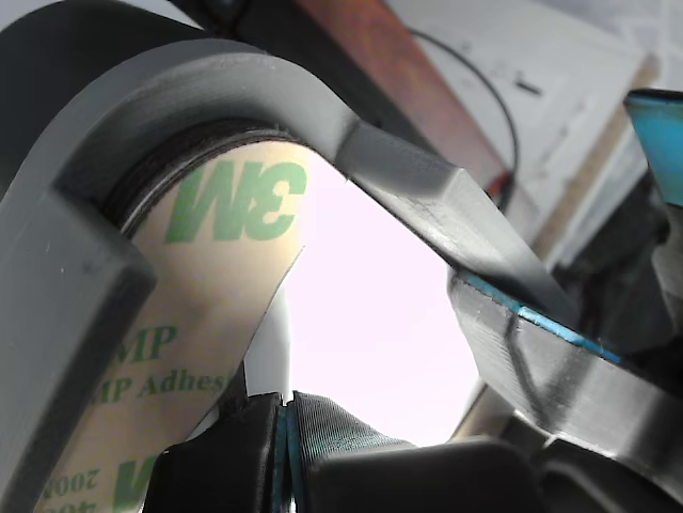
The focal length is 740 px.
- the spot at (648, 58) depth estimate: 2.037 metres.
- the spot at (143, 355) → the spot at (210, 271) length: 0.015 metres.
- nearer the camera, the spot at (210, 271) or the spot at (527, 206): The spot at (210, 271).
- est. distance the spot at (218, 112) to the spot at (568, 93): 2.030 metres.
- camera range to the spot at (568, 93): 1.965 metres.
